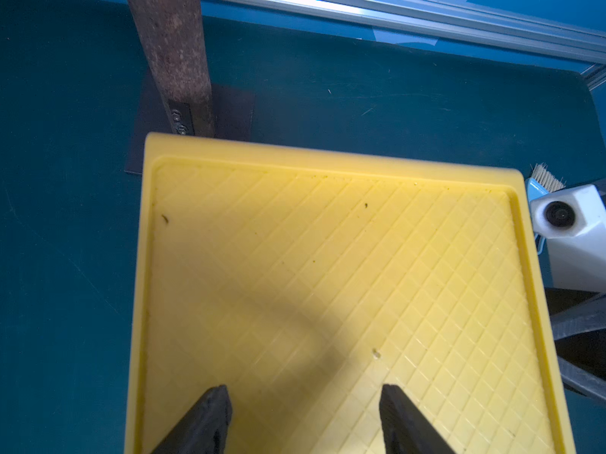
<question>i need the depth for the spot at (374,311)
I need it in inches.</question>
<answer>It's about 4.8 in away.</answer>
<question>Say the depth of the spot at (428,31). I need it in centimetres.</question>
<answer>I'd say 43.3 cm.</answer>
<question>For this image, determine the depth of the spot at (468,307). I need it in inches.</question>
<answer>Its depth is about 5.1 in.</answer>
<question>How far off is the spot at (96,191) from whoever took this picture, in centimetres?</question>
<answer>The spot at (96,191) sits about 30.3 cm away.</answer>
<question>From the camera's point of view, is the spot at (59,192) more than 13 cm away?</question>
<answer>Yep.</answer>
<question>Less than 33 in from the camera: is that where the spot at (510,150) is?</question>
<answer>Yep.</answer>
